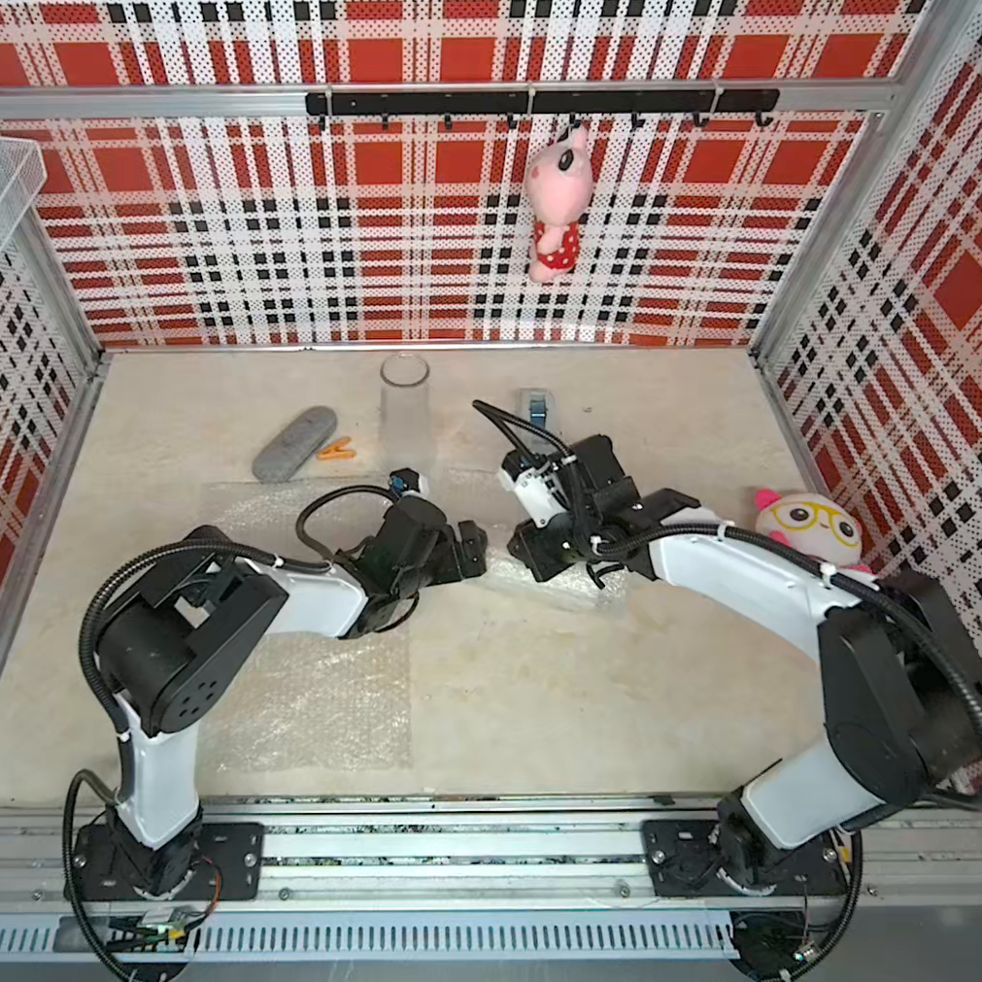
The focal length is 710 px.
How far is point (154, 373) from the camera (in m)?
1.231
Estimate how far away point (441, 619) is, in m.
0.918
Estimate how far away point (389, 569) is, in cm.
75.3
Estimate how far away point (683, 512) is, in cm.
64.2
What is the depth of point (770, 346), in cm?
123.0
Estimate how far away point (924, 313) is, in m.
0.901
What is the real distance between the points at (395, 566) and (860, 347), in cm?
77.3
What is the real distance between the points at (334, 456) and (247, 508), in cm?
15.4
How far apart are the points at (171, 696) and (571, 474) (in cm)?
42.3
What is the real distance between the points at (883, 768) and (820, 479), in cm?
75.8
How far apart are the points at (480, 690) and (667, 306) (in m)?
0.734
